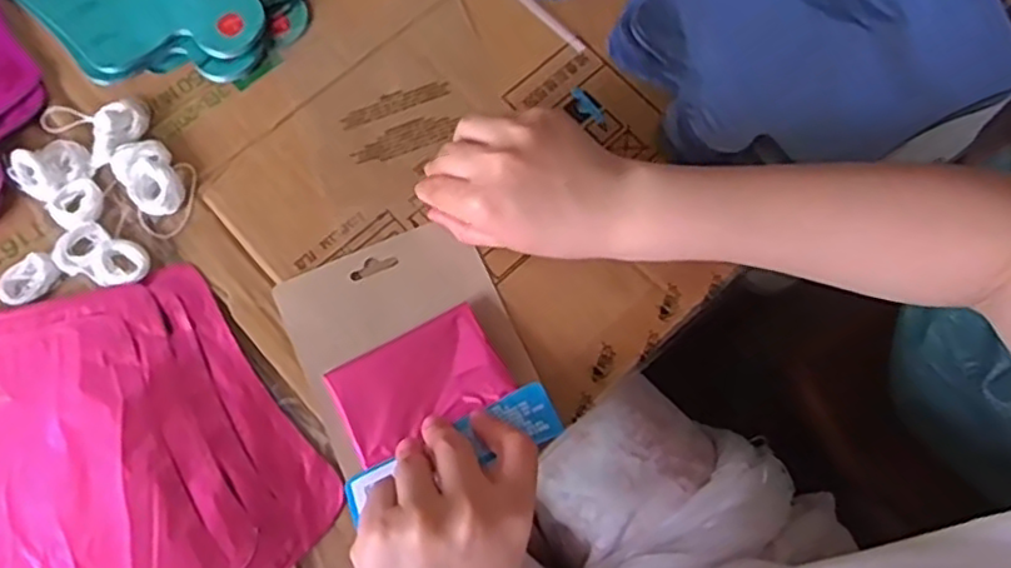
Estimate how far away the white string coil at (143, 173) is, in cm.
43.9
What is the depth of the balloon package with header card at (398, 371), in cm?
41.3
